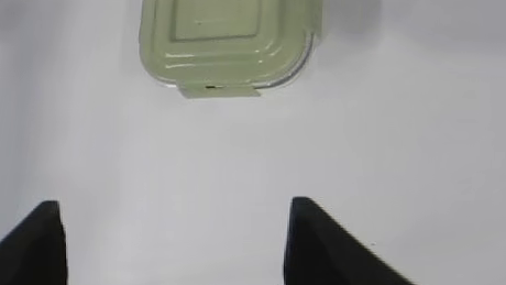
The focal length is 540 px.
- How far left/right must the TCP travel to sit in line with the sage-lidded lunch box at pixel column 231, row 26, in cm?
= right by 3.8
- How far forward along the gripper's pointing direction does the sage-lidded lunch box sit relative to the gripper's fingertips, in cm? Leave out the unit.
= 19.8
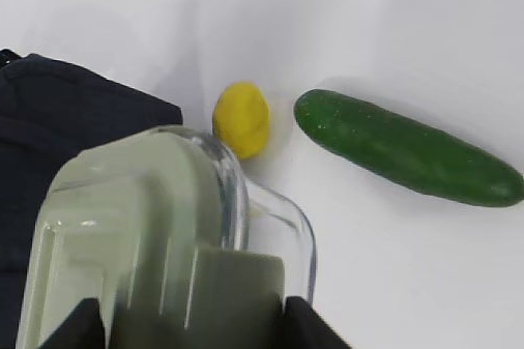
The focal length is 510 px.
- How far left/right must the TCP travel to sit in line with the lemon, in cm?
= right by 5.0
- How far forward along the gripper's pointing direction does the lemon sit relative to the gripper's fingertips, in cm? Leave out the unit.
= 32.6
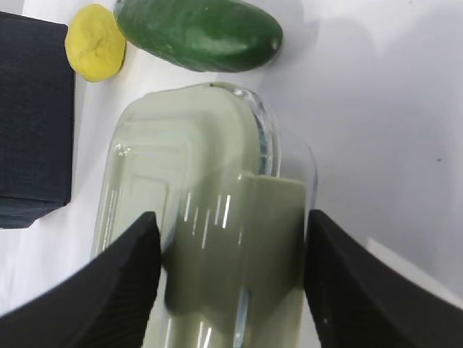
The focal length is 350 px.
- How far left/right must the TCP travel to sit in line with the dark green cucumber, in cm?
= left by 1.2
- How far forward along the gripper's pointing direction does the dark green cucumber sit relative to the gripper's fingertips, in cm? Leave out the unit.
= 8.8
